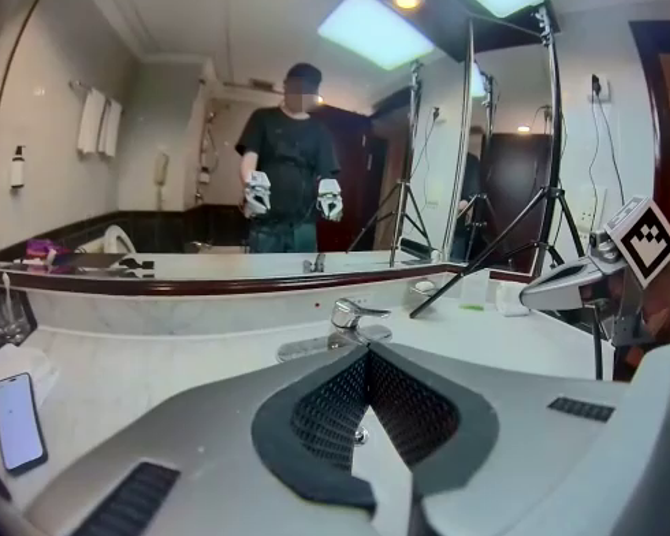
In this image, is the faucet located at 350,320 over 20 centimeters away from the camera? Yes.
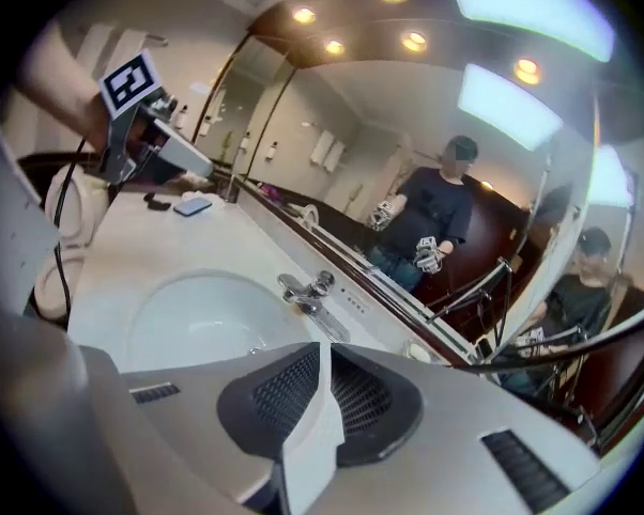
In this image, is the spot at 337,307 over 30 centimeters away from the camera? Yes.
